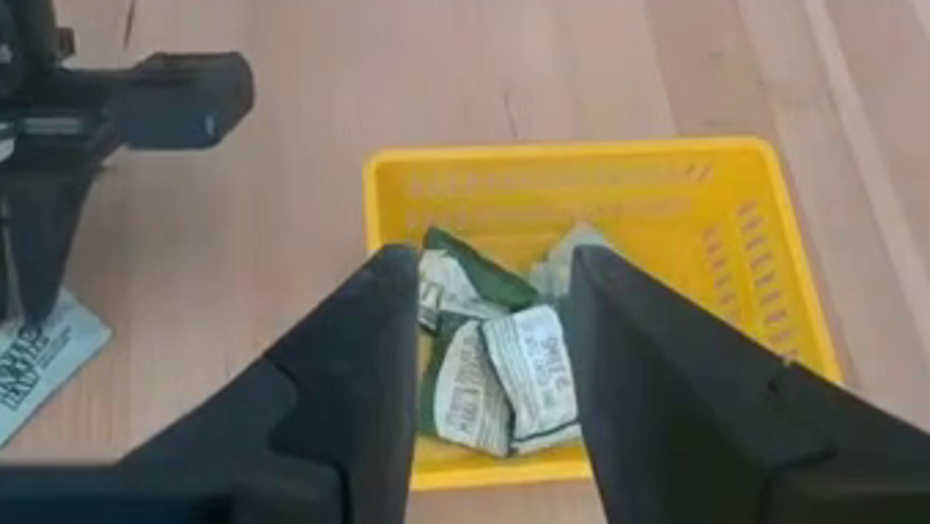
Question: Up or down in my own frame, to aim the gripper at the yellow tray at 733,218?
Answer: down

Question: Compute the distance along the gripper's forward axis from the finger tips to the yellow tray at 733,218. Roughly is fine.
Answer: 22 centimetres

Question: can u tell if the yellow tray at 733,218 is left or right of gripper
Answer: right

